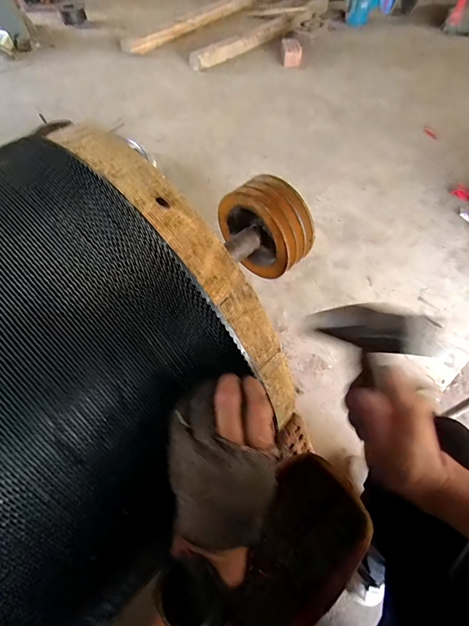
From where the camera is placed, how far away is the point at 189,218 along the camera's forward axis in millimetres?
367

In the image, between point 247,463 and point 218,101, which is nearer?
point 247,463

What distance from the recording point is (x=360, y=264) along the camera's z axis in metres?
1.232

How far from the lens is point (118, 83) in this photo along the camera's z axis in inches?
78.63

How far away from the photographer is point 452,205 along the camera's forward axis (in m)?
1.406

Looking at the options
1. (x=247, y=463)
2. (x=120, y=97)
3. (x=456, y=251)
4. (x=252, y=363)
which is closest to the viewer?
(x=247, y=463)

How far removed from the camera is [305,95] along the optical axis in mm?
1729

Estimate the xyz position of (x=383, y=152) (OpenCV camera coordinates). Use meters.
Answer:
(0.671, -0.722, 1.588)

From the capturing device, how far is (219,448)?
256mm

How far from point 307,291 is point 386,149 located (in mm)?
919

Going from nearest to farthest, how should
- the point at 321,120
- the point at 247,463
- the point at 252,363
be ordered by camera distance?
1. the point at 247,463
2. the point at 252,363
3. the point at 321,120

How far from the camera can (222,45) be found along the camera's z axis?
7.074 feet

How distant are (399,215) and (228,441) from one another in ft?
4.448

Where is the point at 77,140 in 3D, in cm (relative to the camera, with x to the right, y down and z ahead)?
(-17.7, -19.4, 39.8)

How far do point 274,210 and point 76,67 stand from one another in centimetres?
226.6

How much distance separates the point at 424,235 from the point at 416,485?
1.191m

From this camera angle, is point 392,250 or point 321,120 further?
point 321,120

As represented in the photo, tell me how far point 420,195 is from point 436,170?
0.259 m

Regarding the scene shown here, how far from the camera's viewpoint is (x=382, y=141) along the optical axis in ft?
5.522

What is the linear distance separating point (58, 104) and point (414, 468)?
210.3 cm

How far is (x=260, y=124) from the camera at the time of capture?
70.16 inches

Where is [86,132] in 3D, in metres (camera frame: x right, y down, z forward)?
(-0.171, -0.208, 0.408)

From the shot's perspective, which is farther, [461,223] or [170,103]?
[170,103]
